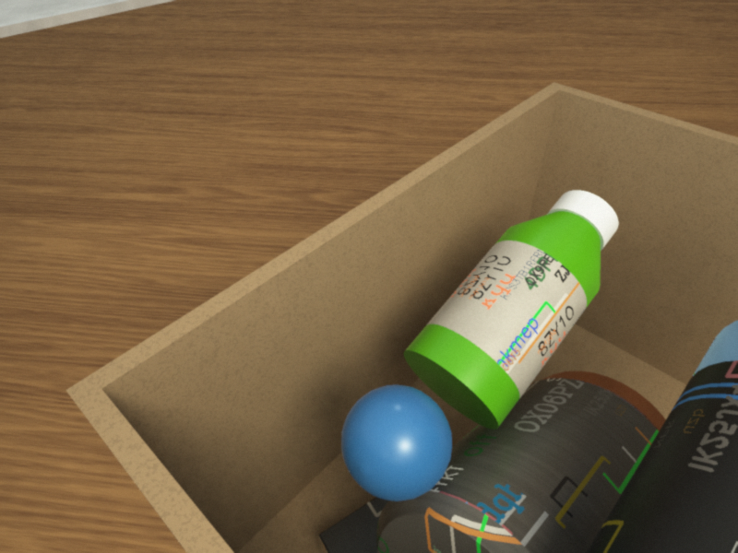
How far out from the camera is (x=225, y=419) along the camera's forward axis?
21.6cm

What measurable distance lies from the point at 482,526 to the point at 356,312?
11.5 cm

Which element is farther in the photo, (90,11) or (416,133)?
(90,11)

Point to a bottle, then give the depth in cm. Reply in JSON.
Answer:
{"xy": [515, 309], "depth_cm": 20.6}

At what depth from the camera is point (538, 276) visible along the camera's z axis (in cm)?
21.1

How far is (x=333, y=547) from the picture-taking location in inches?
10.19

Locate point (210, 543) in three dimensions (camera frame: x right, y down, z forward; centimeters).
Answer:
(-3.9, 6.5, 12.7)

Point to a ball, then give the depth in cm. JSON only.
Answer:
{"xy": [396, 442], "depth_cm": 16.8}

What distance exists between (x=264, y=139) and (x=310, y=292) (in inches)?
17.47

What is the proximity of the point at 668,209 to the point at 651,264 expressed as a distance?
4.0 centimetres

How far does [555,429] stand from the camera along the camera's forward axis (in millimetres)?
210

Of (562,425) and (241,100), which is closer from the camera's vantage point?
(562,425)

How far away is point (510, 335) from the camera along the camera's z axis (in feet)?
0.67

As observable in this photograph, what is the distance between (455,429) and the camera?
0.33 metres

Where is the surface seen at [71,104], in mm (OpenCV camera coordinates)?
(-399, -231, 695)

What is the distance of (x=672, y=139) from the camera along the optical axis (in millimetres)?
278

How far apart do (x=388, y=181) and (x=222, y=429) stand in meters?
0.38

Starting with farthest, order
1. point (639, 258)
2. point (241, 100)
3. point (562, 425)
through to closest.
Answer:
point (241, 100), point (639, 258), point (562, 425)

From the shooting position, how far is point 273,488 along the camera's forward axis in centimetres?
27.7
